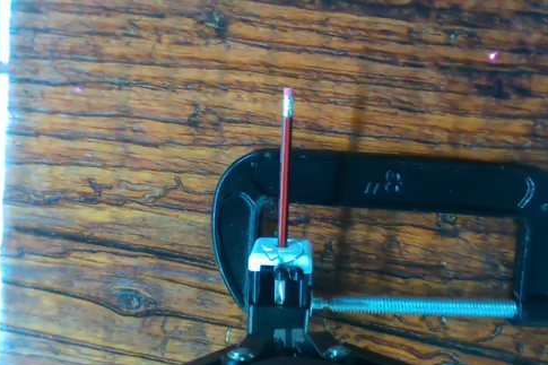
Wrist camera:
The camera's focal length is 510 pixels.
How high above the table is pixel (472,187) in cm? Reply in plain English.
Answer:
It's 1.5cm up.
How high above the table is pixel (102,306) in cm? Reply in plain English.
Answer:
It's 0.0cm up.
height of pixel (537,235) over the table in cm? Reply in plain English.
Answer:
It's 1.5cm up.
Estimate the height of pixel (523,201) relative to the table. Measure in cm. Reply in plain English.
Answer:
Its height is 1.5cm.
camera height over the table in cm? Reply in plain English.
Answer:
It's 42.9cm up.
